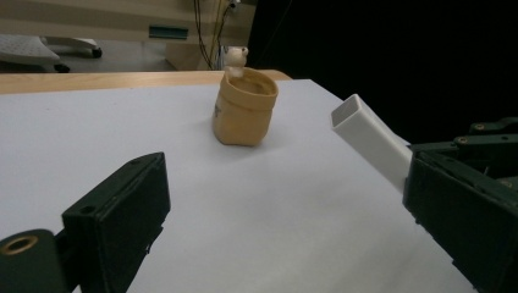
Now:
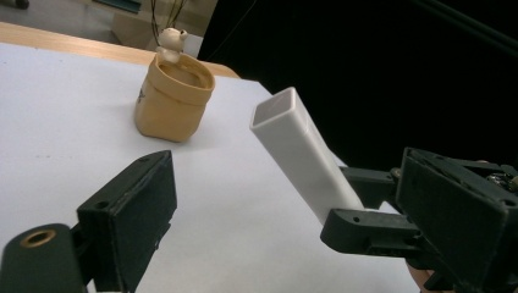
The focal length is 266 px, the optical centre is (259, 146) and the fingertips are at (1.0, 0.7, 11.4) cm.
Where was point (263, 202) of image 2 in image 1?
[338, 188]
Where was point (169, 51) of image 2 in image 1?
[234, 68]
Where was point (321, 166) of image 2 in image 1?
[393, 148]
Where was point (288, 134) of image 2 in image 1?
[361, 129]
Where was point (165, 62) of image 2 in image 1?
[233, 78]
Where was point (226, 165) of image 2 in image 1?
[298, 160]
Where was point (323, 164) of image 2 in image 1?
[393, 146]
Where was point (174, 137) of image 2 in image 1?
[249, 142]
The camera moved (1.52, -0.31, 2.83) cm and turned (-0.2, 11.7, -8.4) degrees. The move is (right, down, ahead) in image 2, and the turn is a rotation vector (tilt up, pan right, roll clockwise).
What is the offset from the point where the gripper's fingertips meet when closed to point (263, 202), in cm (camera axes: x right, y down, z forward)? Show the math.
Same point in image 1: (338, 188)
Lens distortion: small
Corrected for the turn = (338, 188) rotated by (0.2, -11.7, 8.4) degrees = (275, 192)
Shift in x = 275 - 263 = 12 px
Pixels from centre = 275 - 259 = 16 px
Depth = (focal length * move right - pixels from centre * move ahead) / shift = (266 * 1.52 - 16 * 2.83) / 12 = (404.32 - 45.28) / 12 = 359.04 / 12 = 29.9 cm
Right of the camera = (x - centre x) * depth / focal length = (263 - 259) * 29.9 / 266 = 0.4 cm
Down from the camera = (y - centre y) * depth / focal length = (202 - 146) * 29.9 / 266 = 6.3 cm
Offset = (right, down, depth) - fingertips = (0.4, 6.3, 29.9) - (1.0, 0.7, 11.4) = (-0.6, 5.6, 18.5) cm
Between the fingers? no
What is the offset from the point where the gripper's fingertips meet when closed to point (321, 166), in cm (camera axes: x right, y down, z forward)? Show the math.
Same point in image 1: (393, 148)
Lens distortion: small
Corrected for the turn = (393, 148) rotated by (0.2, -11.7, 8.4) degrees = (329, 161)
Shift in x = 329 - 321 = 8 px, too small to triangulate
Depth by eye: about 11.2 cm
Right of the camera = (x - centre x) * depth / focal length = (321 - 259) * 11.2 / 266 = 2.6 cm
Down from the camera = (y - centre y) * depth / focal length = (166 - 146) * 11.2 / 266 = 0.8 cm
Offset = (right, down, depth) - fingertips = (2.6, 0.8, 11.2) - (1.0, 0.7, 11.4) = (1.6, 0.1, -0.2) cm
Between the fingers? yes
